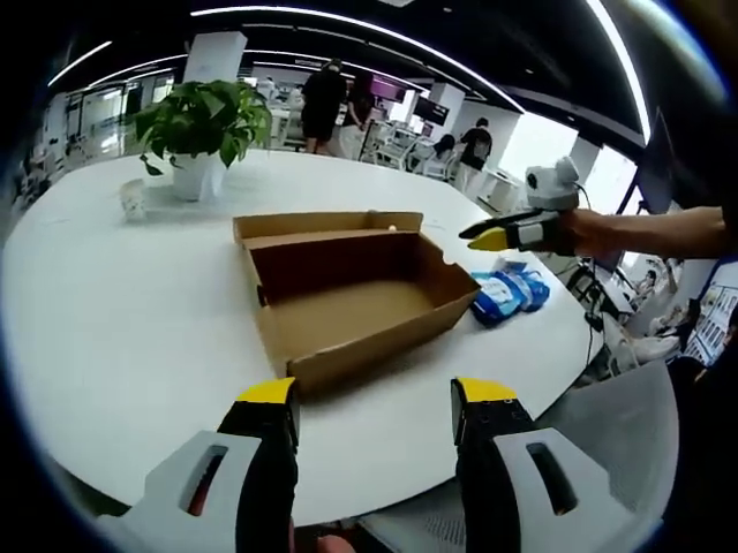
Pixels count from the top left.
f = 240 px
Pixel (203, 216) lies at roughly 41 cm from the camera.
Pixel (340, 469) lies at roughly 18 cm from the camera.
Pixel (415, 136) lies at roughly 357 cm from the camera.
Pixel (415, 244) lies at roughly 43 cm from the camera.
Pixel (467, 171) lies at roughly 349 cm from the camera.
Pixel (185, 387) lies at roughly 18 cm from the camera.
